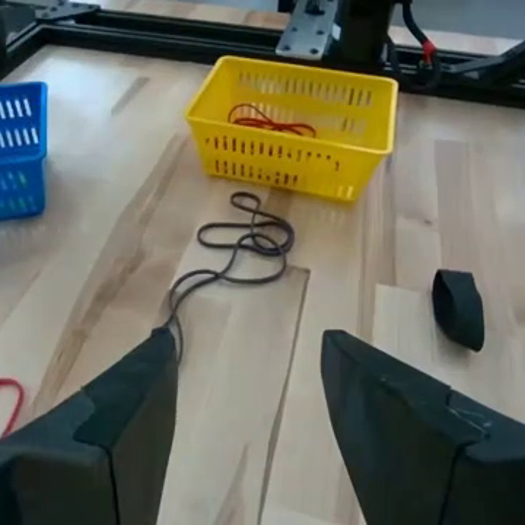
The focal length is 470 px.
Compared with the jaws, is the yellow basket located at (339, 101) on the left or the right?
right
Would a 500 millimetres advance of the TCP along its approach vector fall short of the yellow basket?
No.
